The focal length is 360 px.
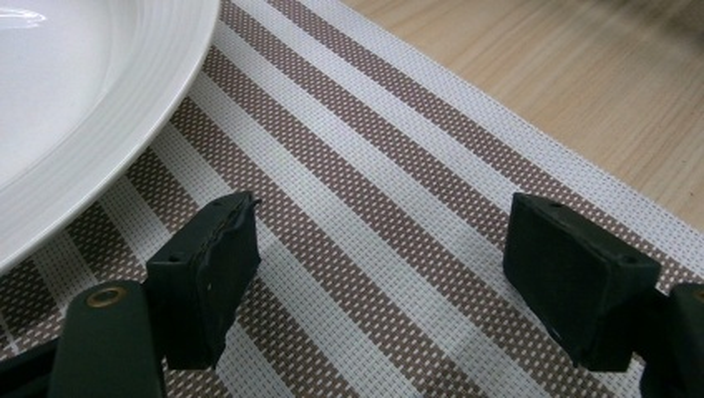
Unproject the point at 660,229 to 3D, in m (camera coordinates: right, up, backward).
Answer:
(0.093, -0.009, -0.108)

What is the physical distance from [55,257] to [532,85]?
172mm

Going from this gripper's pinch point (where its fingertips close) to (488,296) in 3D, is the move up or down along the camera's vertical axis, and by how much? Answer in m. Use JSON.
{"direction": "down", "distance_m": 0.019}

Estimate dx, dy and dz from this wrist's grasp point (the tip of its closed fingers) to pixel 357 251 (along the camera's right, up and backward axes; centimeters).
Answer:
(-0.8, -0.8, 0.8)

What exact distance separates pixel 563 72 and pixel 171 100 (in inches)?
5.59

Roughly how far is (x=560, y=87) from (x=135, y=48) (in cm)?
14.9

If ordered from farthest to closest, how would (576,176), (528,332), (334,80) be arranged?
(334,80), (576,176), (528,332)

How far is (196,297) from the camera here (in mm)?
62

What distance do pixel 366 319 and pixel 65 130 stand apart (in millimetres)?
119

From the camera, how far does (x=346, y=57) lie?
0.147 m

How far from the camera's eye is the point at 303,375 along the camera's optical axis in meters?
0.089

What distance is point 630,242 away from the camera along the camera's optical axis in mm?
106

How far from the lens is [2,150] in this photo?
0.389 ft

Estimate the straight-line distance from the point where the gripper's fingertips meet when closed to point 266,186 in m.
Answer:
0.039

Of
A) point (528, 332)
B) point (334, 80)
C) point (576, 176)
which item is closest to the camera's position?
point (528, 332)

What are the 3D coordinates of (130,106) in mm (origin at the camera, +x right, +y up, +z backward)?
(-57, 24, -91)

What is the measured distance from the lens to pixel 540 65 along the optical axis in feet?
0.473

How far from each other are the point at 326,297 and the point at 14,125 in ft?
0.408

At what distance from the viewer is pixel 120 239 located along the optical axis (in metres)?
0.108

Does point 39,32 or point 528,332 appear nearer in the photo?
point 528,332

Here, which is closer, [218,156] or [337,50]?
[218,156]

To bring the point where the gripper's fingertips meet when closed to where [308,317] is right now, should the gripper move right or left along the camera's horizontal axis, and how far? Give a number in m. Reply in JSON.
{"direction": "left", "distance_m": 0.021}

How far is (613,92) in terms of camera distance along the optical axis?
0.137 metres

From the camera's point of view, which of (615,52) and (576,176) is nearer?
(576,176)

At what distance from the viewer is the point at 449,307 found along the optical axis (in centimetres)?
9.7

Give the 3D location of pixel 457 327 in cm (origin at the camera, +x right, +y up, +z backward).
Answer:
(2.8, -3.4, -9.5)

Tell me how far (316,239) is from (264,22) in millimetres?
108
